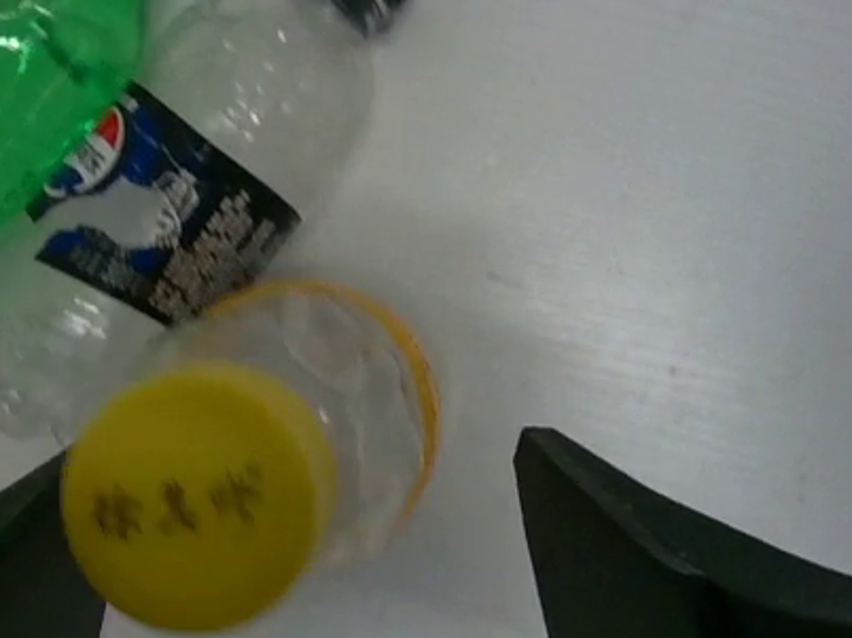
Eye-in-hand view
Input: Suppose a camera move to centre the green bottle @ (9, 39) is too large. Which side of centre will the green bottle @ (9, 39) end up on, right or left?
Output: Right
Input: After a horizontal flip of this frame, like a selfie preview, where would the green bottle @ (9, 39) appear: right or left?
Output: Right
